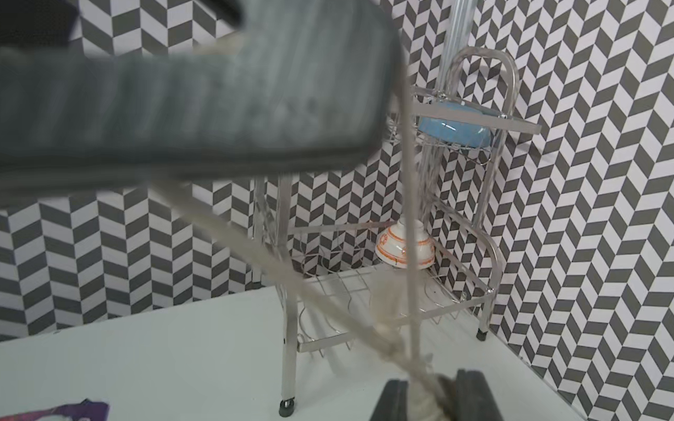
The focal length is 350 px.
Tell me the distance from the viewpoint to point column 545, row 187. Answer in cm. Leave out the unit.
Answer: 48.1
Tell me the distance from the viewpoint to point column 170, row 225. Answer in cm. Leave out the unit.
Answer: 57.1
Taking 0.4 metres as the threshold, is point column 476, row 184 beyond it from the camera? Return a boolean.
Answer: true
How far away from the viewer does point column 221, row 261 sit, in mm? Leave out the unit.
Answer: 625
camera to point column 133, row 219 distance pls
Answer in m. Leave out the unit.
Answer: 0.549
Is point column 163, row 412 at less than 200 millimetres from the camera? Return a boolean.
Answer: false
